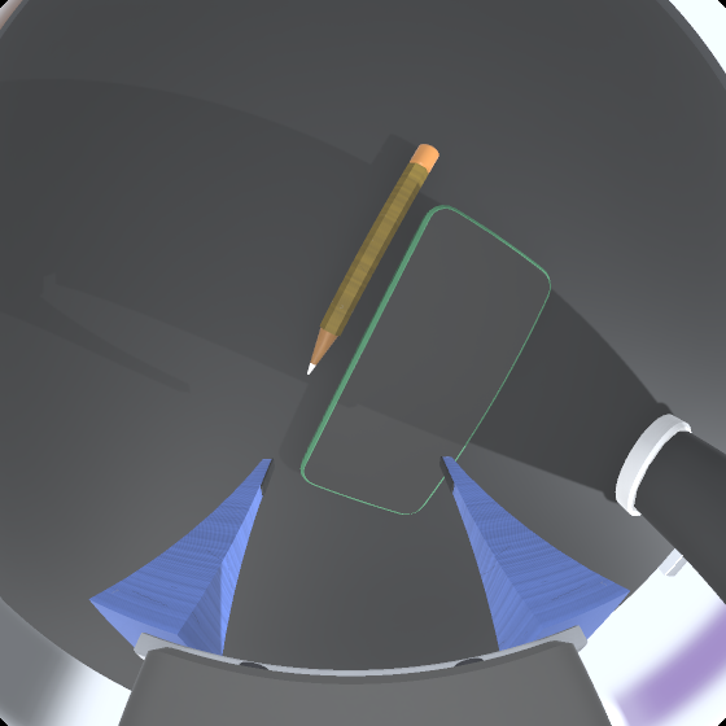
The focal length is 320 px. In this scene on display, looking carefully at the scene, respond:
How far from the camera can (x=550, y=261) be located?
13.6 cm

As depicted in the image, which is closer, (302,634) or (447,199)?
(447,199)

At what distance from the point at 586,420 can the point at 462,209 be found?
0.484 feet

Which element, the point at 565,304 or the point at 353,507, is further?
the point at 353,507

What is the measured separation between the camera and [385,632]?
0.695 ft

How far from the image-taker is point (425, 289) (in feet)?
0.423

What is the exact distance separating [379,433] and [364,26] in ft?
0.700

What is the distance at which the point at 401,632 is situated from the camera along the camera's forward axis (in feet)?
0.700

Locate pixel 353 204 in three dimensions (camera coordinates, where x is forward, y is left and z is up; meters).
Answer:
(0.125, 0.004, 0.069)

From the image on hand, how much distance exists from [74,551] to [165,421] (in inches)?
9.43

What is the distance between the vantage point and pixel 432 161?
0.114 m

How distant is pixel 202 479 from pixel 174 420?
38 mm

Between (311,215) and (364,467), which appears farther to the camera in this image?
(364,467)

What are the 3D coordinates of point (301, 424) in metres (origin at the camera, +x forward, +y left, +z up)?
(0.151, 0.030, -0.030)

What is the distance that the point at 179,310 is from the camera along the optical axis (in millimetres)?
132

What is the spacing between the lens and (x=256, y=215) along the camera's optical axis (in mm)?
124

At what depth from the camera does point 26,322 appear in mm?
123
